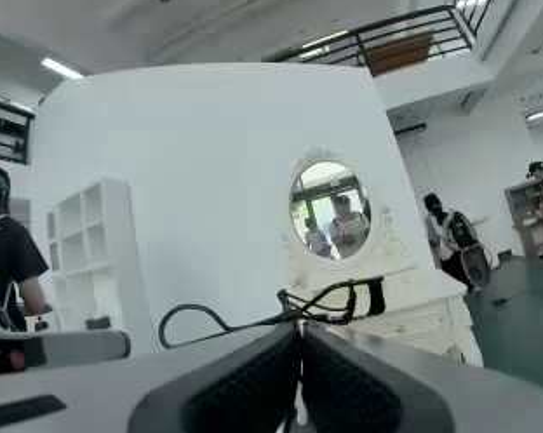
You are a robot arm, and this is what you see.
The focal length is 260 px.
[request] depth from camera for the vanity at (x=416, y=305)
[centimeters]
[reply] 91.0 cm.
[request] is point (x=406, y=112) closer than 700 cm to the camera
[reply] Yep.
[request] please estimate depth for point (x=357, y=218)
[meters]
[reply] 1.433 m.
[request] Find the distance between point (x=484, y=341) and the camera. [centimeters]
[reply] 147.0 cm.
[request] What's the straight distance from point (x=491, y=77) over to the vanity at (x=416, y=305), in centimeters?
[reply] 337.3 cm.
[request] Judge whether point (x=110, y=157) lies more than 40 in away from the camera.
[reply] Yep.
